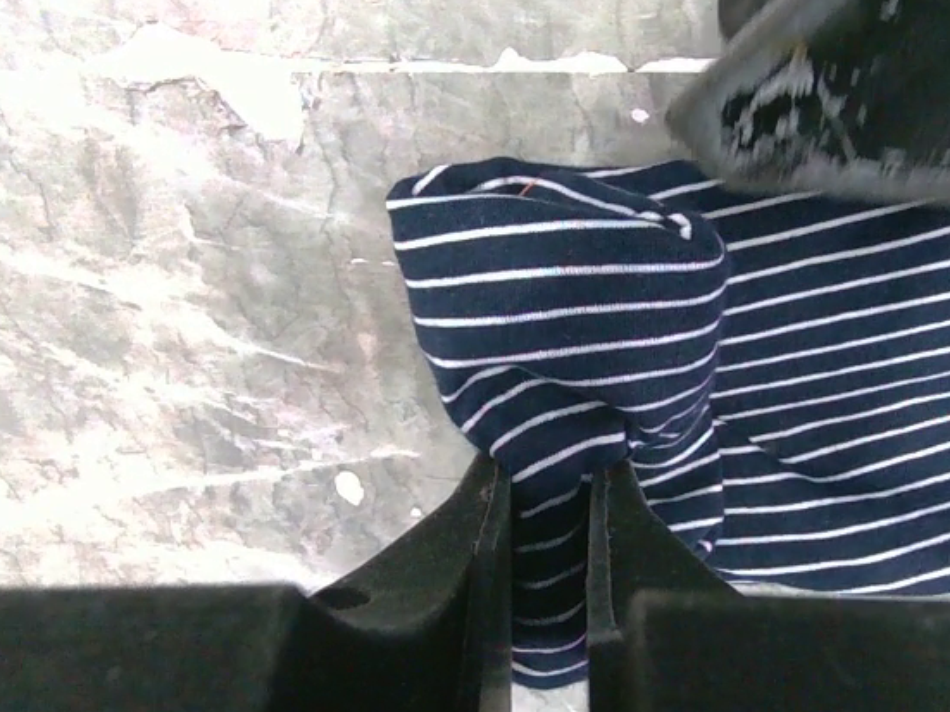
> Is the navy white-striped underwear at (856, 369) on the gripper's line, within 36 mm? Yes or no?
No.
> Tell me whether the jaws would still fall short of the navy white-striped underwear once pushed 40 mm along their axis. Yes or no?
No.
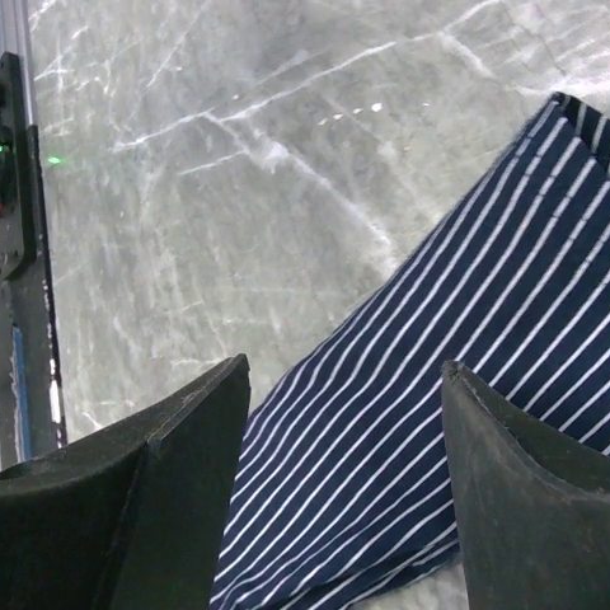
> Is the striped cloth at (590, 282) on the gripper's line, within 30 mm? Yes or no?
No.
